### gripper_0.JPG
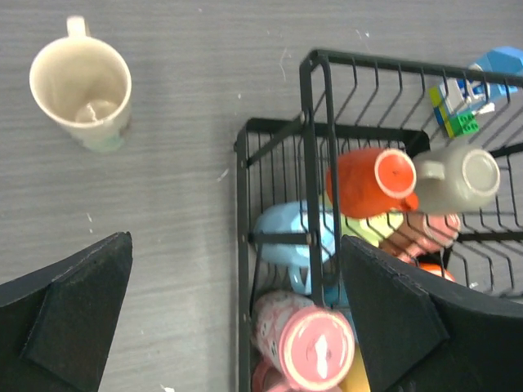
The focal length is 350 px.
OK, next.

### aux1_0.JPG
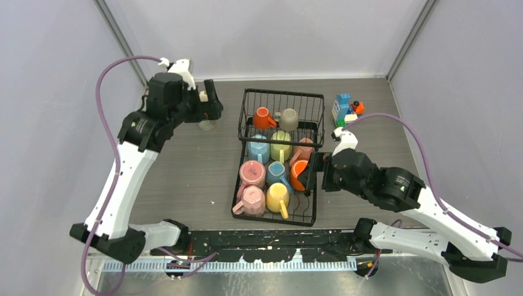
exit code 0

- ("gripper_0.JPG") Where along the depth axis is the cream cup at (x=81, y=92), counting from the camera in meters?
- Around 0.422 meters.
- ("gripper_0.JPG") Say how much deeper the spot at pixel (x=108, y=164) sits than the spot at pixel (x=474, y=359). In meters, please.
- Around 0.393 meters.
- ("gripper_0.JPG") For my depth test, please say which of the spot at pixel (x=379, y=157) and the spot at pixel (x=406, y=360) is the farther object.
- The spot at pixel (x=379, y=157).
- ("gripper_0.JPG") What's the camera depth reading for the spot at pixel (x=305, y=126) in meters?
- Around 0.280 meters.
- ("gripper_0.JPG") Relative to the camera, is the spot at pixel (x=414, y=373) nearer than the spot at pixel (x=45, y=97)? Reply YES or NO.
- YES.
